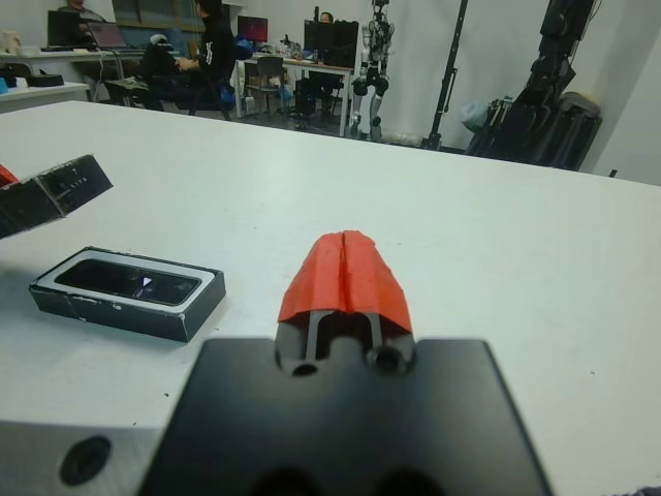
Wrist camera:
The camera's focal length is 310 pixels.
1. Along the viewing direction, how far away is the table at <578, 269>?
0.30 m
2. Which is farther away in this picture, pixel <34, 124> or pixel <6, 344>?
pixel <34, 124>
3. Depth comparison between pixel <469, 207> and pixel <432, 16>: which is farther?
pixel <432, 16>
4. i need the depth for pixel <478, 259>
0.30 m
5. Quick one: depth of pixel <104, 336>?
0.19 m
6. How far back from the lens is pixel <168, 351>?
0.18 m
